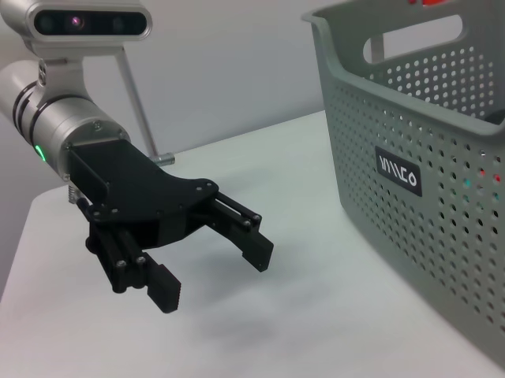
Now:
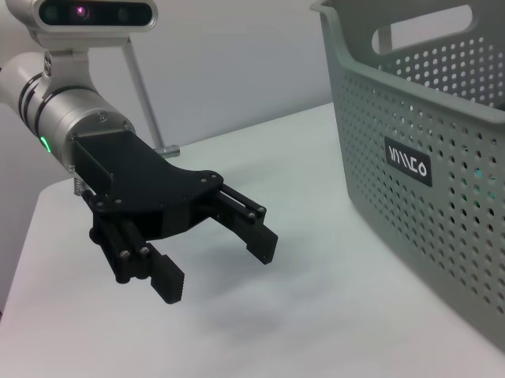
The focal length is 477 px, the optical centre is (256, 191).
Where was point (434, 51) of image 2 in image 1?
[425, 60]
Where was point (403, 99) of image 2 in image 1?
[393, 109]
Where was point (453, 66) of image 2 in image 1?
[444, 75]
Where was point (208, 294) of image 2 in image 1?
[200, 303]
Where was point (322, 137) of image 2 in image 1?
[315, 145]
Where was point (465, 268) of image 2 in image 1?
[455, 277]
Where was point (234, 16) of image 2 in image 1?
[228, 25]
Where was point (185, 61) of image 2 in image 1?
[178, 69]
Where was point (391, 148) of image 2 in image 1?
[382, 158]
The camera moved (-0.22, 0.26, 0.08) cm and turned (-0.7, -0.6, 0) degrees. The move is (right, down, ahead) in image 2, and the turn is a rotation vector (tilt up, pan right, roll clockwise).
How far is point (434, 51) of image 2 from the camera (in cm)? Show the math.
In image 1: (425, 60)
Lens distortion: small
Corrected for the turn = (425, 60) rotated by (0.7, 0.6, 0) degrees = (431, 53)
Shift in x = 431 − 434 = -3 px, too small to triangulate
Depth ≈ 48.7 cm
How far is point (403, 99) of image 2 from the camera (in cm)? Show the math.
In image 1: (393, 109)
Lens distortion: small
Corrected for the turn = (393, 109) rotated by (0.7, 0.6, 0) degrees = (399, 103)
Shift in x = 399 − 403 = -4 px, too small to triangulate
Depth ≈ 29.5 cm
